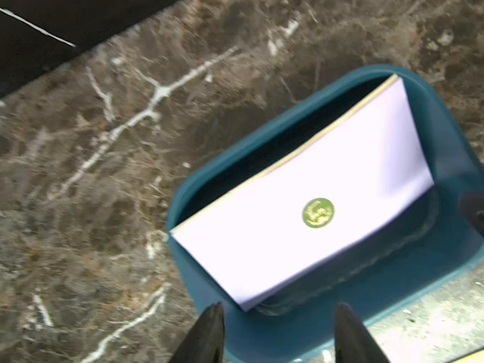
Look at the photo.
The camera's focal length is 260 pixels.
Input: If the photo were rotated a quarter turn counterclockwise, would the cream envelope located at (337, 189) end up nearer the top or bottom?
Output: Top
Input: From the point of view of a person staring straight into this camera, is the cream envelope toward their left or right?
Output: Left
